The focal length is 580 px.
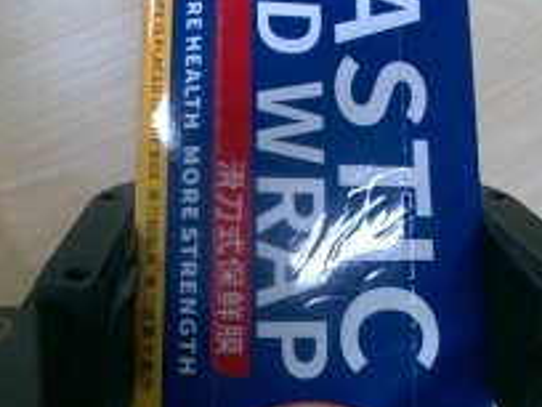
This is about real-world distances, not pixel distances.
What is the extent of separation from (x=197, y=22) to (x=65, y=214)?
209mm

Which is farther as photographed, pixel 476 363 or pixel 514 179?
pixel 514 179

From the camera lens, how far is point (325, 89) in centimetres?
9.5

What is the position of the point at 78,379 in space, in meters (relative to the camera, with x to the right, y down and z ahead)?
(-0.025, 0.022, 0.073)

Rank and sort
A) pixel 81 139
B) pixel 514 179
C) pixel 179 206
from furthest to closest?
pixel 514 179 > pixel 81 139 > pixel 179 206

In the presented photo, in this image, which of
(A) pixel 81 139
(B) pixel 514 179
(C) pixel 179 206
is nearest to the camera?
(C) pixel 179 206

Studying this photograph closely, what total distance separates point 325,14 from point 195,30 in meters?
0.02

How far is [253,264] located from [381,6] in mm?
50

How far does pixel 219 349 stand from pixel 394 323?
1.05 inches

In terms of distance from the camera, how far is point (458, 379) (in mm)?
89

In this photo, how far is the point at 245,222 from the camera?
89mm

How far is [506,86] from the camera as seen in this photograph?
0.33 meters

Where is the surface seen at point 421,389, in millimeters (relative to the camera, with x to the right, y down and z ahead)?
(22, 28, 88)

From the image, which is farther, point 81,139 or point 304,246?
point 81,139

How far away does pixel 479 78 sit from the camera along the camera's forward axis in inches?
12.80

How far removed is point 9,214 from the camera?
0.27 metres

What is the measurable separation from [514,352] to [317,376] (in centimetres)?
2.8

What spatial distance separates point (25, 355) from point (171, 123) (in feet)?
0.14

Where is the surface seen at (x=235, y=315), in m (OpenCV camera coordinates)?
(-0.005, 0.017, 0.086)

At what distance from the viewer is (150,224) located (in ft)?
0.29

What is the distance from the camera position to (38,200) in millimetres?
275

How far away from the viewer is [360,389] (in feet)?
0.28
